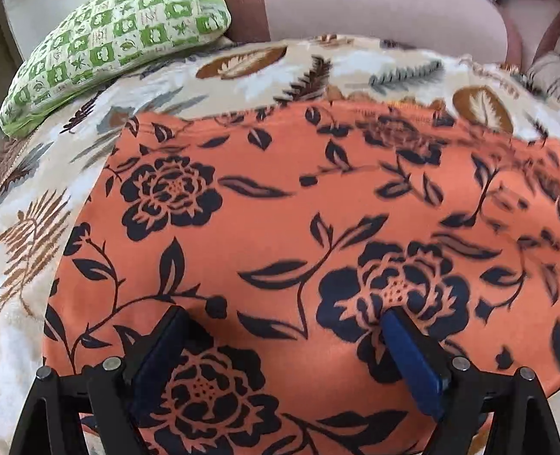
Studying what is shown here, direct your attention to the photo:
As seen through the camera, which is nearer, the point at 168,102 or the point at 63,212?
the point at 63,212

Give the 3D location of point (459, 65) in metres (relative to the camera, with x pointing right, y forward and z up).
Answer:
(0.336, 0.344, 0.309)

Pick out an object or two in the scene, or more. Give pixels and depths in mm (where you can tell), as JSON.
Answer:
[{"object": "pink bolster", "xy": [372, 4]}, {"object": "green checked pillow", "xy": [113, 35]}, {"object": "orange cloth", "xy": [307, 220], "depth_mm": 141}, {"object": "leaf-patterned blanket", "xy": [14, 242]}]

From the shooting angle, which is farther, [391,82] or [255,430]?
[391,82]

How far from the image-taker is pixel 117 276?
12.6cm

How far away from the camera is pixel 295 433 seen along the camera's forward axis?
0.08 meters

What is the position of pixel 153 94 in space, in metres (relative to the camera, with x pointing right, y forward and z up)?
(-0.179, 0.310, 0.188)

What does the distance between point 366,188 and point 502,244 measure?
9.4 centimetres

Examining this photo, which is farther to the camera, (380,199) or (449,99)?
(449,99)

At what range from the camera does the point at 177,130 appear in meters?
0.20

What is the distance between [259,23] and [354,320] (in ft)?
1.85

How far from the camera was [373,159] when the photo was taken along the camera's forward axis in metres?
0.17

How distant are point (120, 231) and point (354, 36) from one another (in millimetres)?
550

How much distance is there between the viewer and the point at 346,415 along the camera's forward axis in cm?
8.5

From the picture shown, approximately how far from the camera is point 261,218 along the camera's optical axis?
14.4 centimetres

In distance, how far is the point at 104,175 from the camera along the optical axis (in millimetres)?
172

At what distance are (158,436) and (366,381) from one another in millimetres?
94

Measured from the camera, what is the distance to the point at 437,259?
118 mm
